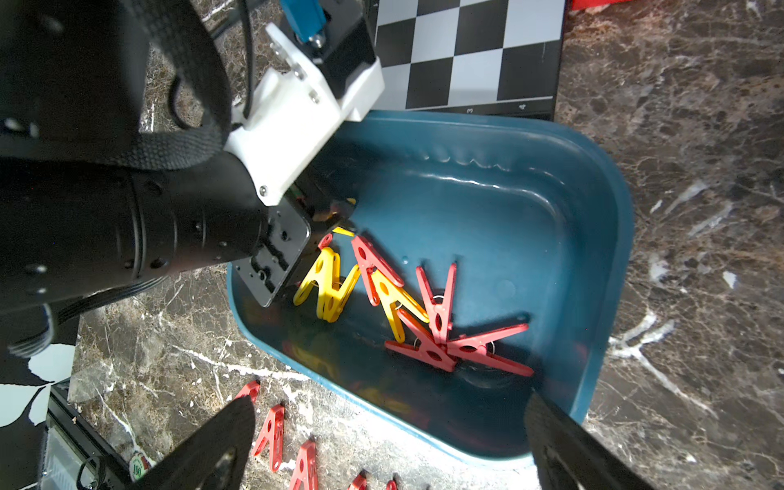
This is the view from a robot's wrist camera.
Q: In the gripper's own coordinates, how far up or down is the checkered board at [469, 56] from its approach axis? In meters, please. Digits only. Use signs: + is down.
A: -0.115
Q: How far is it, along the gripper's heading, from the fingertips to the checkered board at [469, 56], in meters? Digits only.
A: 0.159
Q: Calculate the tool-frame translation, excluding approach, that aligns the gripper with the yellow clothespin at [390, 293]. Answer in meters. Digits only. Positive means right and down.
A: (+0.001, +0.037)
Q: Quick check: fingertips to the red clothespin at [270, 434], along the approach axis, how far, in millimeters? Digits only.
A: 101
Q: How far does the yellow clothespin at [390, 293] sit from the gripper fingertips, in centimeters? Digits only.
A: 12.4
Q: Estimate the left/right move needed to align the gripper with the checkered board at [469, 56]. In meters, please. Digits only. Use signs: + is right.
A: +0.054
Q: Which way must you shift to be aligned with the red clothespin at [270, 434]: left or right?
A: left
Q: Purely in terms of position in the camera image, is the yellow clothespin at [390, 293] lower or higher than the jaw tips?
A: higher
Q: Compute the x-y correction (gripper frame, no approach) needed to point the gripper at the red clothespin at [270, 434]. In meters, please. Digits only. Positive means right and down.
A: (-0.114, +0.178)
